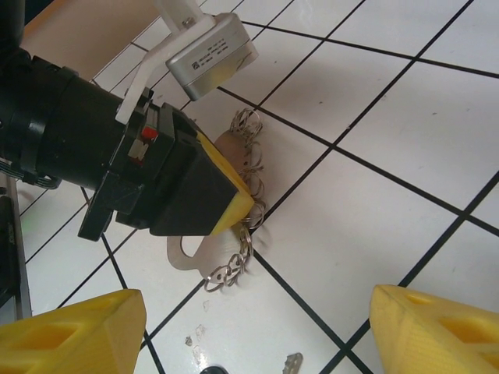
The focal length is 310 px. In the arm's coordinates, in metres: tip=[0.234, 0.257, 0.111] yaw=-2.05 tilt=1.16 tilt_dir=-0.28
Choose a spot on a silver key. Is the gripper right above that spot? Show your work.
Silver key: at (293, 361)
Going straight down, the gripper lands at: (334, 356)
Offset right in the picture ~ -0.023 m
Offset up in the picture ~ -0.001 m
Picture right, in the arm's axes = (cos(yaw), sin(yaw)) = (cos(-2.05), sin(-2.05)) = (-0.461, -0.887)
Picture up, in the arm's axes = (-sin(yaw), cos(yaw)) = (0.887, -0.461)
Move = offset right * picture right + offset up * picture up = -0.023 * (-0.461, -0.887) + (-0.001) * (0.887, -0.461) = (0.010, 0.021) m
Target = tip + move = (0.234, 0.257) + (0.010, 0.021) = (0.244, 0.278) m
Length of the move = sqrt(0.010**2 + 0.021**2) = 0.023 m
Lined up (within 0.02 m)? 0.023 >= 0.02, so no
